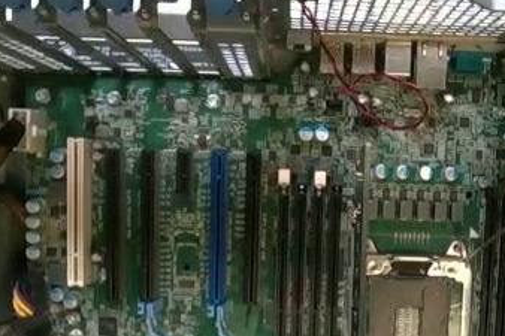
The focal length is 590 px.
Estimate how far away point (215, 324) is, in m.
0.345
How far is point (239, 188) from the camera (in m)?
0.353
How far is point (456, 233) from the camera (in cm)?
35.8
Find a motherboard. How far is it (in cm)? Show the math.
Position in the image: (208, 215)
Edges: (46, 291), (483, 245)
Size in pixels = √((483 − 46)² + (291 − 245)²) = 439 px
Physical size ≈ 26.4 cm
Depth = focal length × physical size ÷ size in pixels = 590 × 26.4 ÷ 439 = 35.5 cm
